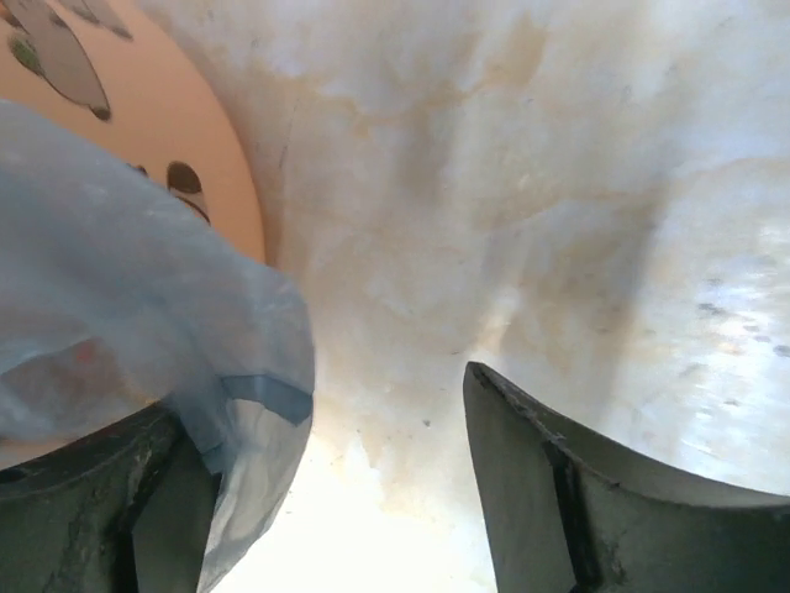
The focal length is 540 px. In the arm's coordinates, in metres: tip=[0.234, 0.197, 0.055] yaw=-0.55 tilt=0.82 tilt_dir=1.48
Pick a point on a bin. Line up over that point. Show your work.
Bin: pixel (174, 113)
Going straight down, the gripper lands at: (400, 343)
Gap right in the picture ≈ -0.052 m
Gap up in the picture ≈ 0.072 m
Picture right, in the arm's axes = (cos(yaw), sin(yaw)) = (cos(-0.55), sin(-0.55)) = (0.853, -0.523)
Picture up, in the arm's axes = (-sin(yaw), cos(yaw)) = (0.523, 0.853)
Move = gap right · picture right + gap up · picture up = -0.052 · (0.853, -0.523) + 0.072 · (0.523, 0.853) = (-0.007, 0.089) m
Target = tip + move = (0.234, 0.197) + (-0.007, 0.089) = (0.227, 0.286) m
Length of the move = √((-0.007)² + 0.089²) = 0.089 m
Lined up before the move (within 0.02 m)? 0.089 ≥ 0.02, so no
